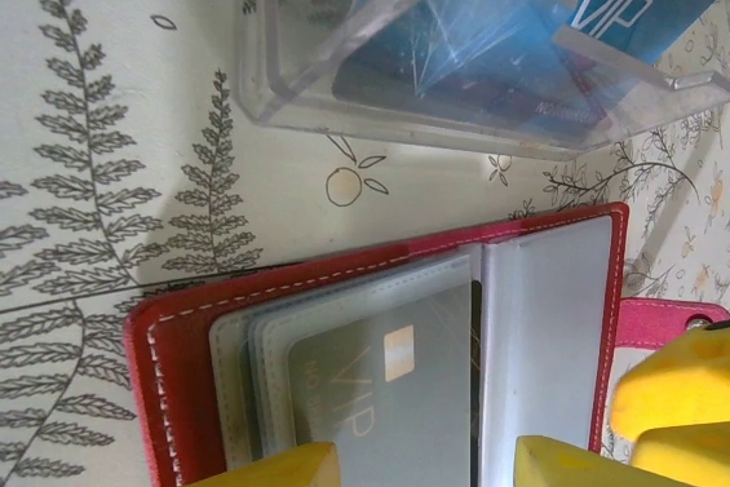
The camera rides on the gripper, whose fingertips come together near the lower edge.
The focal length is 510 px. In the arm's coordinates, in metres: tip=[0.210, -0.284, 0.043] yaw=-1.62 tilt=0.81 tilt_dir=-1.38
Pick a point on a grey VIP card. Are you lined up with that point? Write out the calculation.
Grey VIP card: at (380, 383)
Spot straight below the gripper: (368, 428)
Gap right in the picture: about 0.005 m
Gap up in the picture: about 0.009 m
Picture right, in the arm's axes = (cos(yaw), sin(yaw)) = (cos(-1.62), sin(-1.62)) = (-0.049, -0.999)
Picture up, in the arm's axes = (-sin(yaw), cos(yaw)) = (0.999, -0.049)
Move = gap right * picture right + gap up * picture up = 0.005 * (-0.049, -0.999) + 0.009 * (0.999, -0.049) = (0.009, -0.005) m
Goal = tip + move = (0.210, -0.284) + (0.009, -0.005) = (0.219, -0.289) m
Distance to move = sqrt(0.009^2 + (-0.005)^2) = 0.010 m
Lined up (within 0.02 m)? 0.010 < 0.02, so yes
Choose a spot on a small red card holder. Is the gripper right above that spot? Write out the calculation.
Small red card holder: at (168, 327)
Spot straight below the gripper: (368, 428)
Gap right in the picture: about -0.034 m
Gap up in the picture: about 0.031 m
Picture right, in the arm's axes = (cos(yaw), sin(yaw)) = (cos(-1.62), sin(-1.62)) = (-0.049, -0.999)
Picture up, in the arm's axes = (-sin(yaw), cos(yaw)) = (0.999, -0.049)
Move = gap right * picture right + gap up * picture up = -0.034 * (-0.049, -0.999) + 0.031 * (0.999, -0.049) = (0.033, 0.032) m
Goal = tip + move = (0.210, -0.284) + (0.033, 0.032) = (0.243, -0.252) m
Distance to move = sqrt(0.033^2 + 0.032^2) = 0.046 m
Lined up (within 0.02 m)? 0.046 >= 0.02, so no
